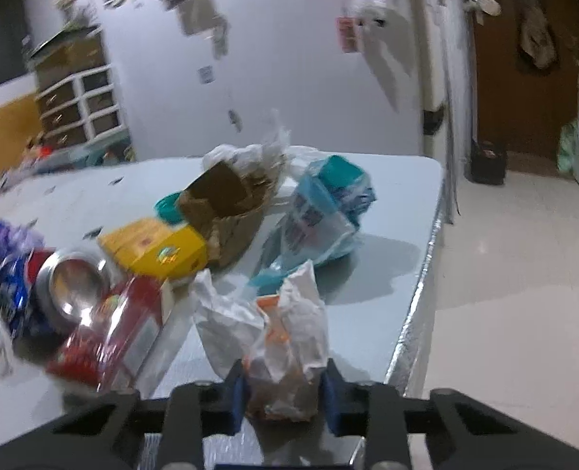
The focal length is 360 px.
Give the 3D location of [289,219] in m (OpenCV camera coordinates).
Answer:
(0.000, -0.010, 0.243)

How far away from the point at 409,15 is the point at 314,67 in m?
0.32

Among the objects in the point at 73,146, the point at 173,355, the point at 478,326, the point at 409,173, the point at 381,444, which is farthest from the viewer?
the point at 73,146

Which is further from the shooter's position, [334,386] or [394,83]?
[394,83]

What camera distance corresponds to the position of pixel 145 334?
196mm

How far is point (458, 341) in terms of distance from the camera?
3.559ft

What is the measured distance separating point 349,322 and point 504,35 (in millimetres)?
3019

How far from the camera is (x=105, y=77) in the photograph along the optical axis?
1248 mm

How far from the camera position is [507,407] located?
32.19 inches

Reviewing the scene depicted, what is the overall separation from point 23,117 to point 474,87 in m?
3.00

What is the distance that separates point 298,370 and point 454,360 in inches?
43.55

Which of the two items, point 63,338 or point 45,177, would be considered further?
point 45,177

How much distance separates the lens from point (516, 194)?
1.97 metres

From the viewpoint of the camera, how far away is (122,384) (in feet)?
0.56

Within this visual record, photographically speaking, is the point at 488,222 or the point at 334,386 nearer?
the point at 334,386

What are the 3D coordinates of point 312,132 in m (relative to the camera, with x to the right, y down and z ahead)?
(0.070, -0.317, 1.066)

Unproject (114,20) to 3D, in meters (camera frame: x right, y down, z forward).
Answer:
(-0.692, -0.896, 1.136)

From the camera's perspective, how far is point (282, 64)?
3.245 feet

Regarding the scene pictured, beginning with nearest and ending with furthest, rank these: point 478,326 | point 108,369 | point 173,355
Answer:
point 108,369, point 173,355, point 478,326

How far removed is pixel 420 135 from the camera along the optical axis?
927 mm

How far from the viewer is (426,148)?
3.158 ft

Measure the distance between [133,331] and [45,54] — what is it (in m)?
1.57

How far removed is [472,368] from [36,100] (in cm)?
199.6
